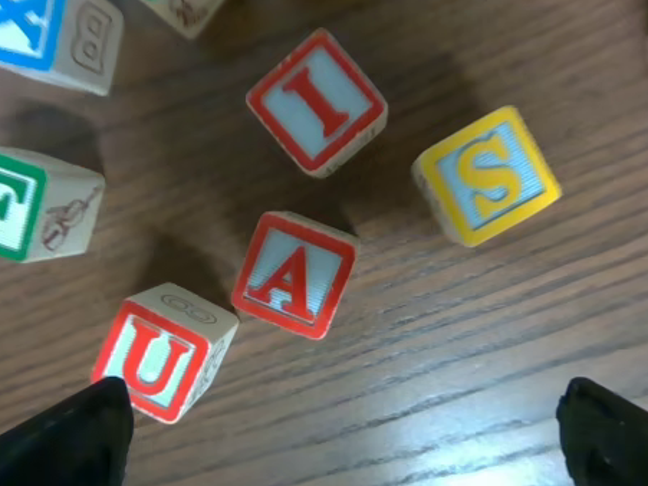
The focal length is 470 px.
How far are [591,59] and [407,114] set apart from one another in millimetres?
63

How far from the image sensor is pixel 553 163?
155 mm

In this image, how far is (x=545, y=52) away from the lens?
6.00 inches

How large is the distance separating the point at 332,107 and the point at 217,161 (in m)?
0.055

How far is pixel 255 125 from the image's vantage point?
0.165 m

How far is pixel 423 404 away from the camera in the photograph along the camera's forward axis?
6.54 inches

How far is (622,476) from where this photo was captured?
2.92 inches

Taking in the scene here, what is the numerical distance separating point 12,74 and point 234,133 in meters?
0.086

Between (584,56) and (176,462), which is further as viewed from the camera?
(176,462)

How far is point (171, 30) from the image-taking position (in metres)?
0.166

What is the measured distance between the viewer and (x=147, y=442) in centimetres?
17.8

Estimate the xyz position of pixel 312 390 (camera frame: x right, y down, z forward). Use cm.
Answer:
(-0.4, 5.3, 16.9)

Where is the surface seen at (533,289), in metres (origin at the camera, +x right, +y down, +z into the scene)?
(0.073, 0.016, 0.158)

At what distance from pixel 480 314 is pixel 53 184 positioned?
145 millimetres

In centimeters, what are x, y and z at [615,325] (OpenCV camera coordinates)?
(10.1, 2.8, 15.6)

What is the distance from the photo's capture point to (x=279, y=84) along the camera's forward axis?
13.2 centimetres

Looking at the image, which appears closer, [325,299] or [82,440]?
[82,440]

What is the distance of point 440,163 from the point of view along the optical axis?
12.9cm

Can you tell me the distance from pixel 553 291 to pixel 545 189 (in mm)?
48

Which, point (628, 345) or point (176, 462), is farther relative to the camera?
point (176, 462)

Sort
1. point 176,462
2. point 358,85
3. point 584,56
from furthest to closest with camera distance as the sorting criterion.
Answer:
point 176,462, point 584,56, point 358,85

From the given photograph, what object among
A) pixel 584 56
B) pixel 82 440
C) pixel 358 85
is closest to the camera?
pixel 82 440

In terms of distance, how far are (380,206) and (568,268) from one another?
2.67 inches
